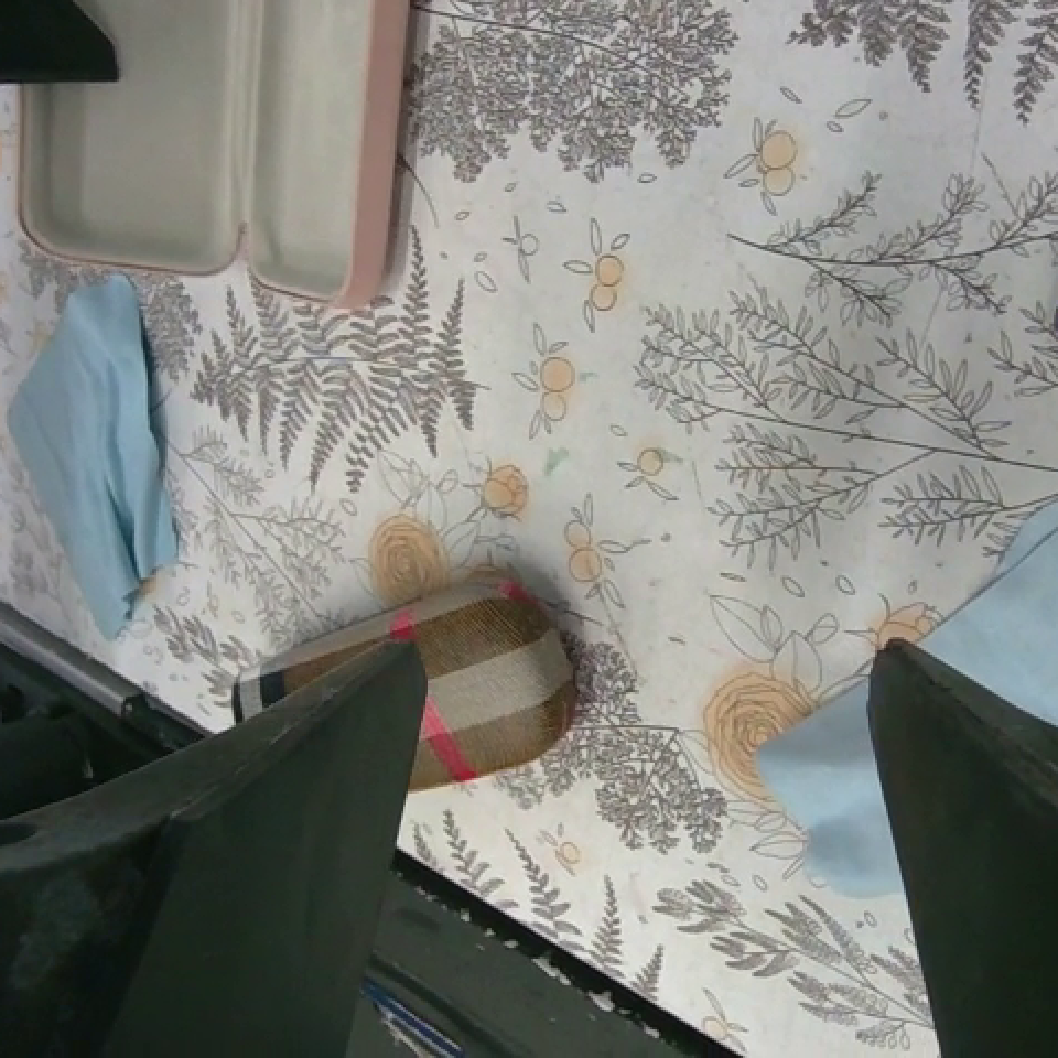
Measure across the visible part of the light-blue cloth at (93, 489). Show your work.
Actual size ≈ 15.4 cm
Edges: (64, 304), (116, 633)
Size in the image = √((116 - 64)² + (633 - 304)²) = 333 px
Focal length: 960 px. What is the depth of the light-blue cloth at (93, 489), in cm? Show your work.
Depth = focal length · actual size / size in the image = 960 · 15.4 / 333 = 44.4 cm
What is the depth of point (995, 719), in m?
0.107
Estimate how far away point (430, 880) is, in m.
0.369
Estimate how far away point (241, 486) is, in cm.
39.3
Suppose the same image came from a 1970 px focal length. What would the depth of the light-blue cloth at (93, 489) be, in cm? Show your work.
Depth = focal length · actual size / size in the image = 1970 · 15.4 / 333 = 91.1 cm
